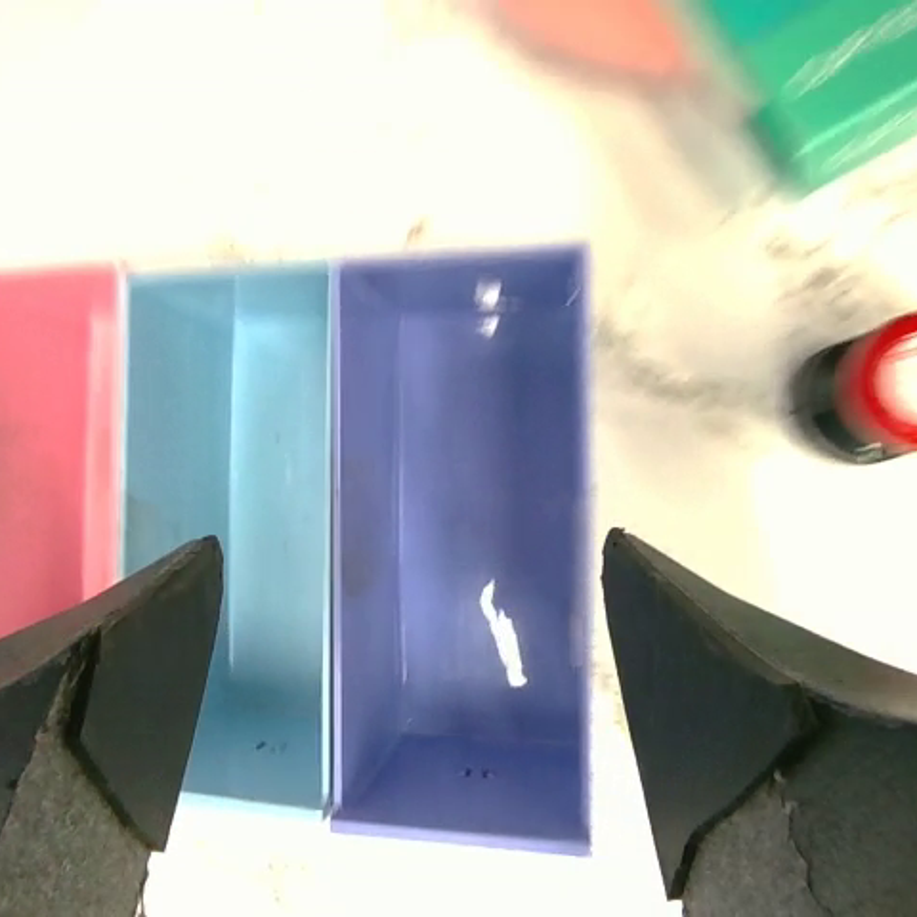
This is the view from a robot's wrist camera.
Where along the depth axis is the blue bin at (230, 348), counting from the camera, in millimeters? About 305 millimeters.
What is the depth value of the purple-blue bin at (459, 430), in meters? About 0.286 meters.
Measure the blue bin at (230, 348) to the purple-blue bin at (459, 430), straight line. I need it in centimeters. About 10.0 centimeters.
